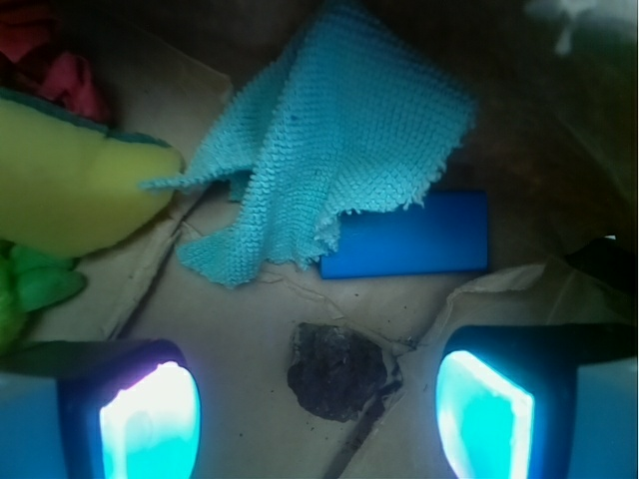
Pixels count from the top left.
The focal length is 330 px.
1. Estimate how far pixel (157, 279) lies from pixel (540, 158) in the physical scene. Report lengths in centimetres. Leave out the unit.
14.4
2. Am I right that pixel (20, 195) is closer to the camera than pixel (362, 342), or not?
Yes.
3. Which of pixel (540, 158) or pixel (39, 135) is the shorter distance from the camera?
pixel (39, 135)
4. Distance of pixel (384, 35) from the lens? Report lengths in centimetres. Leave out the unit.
7.4
